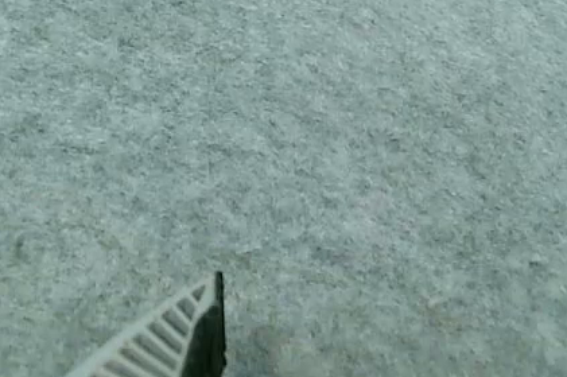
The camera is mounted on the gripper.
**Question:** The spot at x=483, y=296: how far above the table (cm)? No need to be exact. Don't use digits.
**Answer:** zero centimetres

